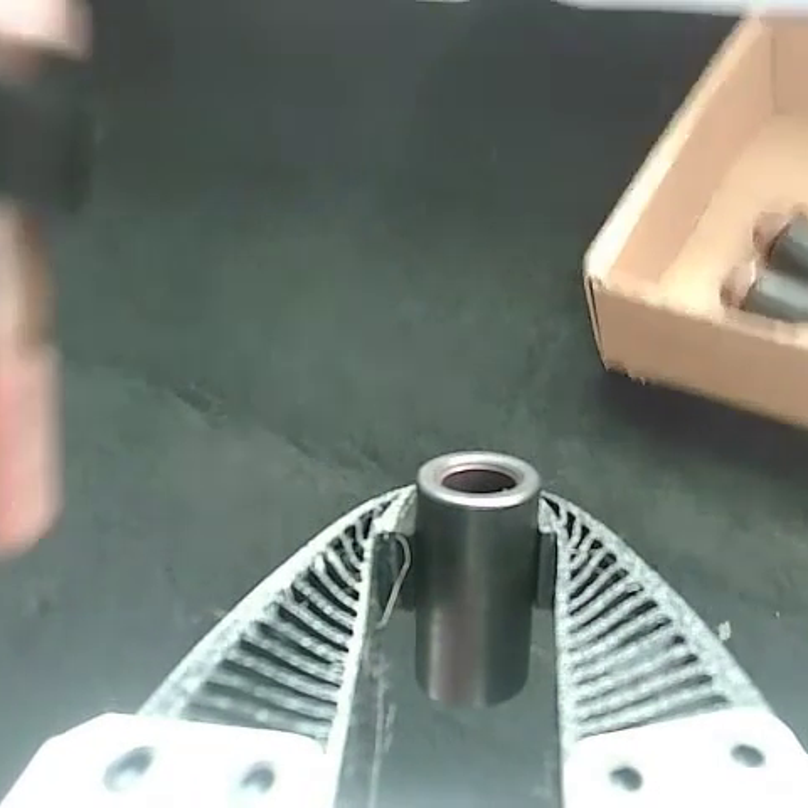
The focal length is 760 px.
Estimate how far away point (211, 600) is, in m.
0.247
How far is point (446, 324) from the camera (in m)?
0.303
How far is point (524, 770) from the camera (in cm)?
19.7
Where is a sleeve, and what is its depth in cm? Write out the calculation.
Pixel: (477, 608)
Endpoints: (411, 576), (537, 582)
Size in the image = sqrt((537 - 411)^2 + (582 - 576)^2) = 126 px
Physical size ≈ 2.1 cm
Depth = focal length * physical size / size in the image = 760 * 2.1 / 126 = 12.7 cm
